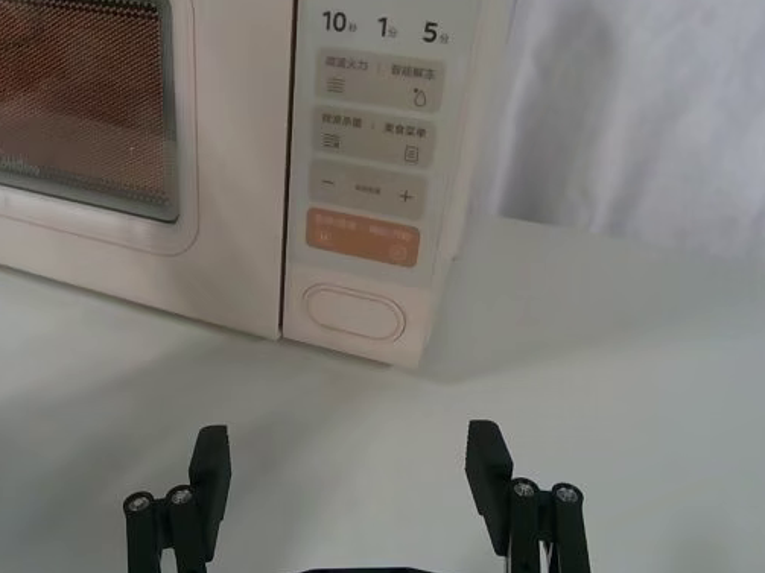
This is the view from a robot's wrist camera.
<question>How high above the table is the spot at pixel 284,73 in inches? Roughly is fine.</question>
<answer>6</answer>
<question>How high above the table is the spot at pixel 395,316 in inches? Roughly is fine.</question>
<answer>2</answer>
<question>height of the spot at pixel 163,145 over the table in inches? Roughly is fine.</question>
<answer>5</answer>
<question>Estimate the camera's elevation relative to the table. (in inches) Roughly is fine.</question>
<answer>9</answer>
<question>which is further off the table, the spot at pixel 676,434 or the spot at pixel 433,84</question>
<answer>spot at pixel 433,84</answer>
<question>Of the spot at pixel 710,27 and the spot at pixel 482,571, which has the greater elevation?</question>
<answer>spot at pixel 710,27</answer>
